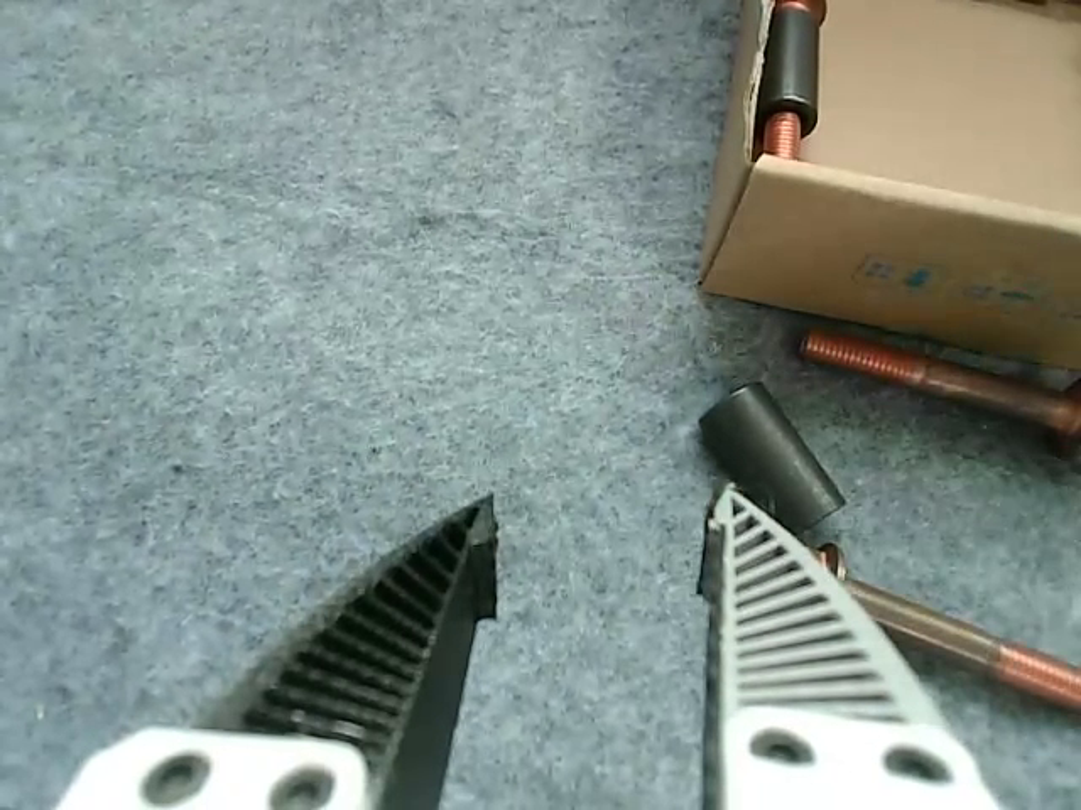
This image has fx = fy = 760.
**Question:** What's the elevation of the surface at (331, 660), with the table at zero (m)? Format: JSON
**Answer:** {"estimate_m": 0.080}

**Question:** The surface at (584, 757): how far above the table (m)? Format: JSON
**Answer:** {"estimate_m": 0.000}

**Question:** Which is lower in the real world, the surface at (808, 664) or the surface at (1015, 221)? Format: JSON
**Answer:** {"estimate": "surface at (1015, 221)"}

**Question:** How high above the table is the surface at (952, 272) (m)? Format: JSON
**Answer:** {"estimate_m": 0.032}

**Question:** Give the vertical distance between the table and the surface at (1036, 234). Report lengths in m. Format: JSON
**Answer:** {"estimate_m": 0.050}

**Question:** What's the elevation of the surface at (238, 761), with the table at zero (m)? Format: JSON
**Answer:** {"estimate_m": 0.096}

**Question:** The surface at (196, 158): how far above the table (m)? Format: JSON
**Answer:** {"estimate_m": 0.000}

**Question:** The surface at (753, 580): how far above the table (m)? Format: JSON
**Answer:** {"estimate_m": 0.068}

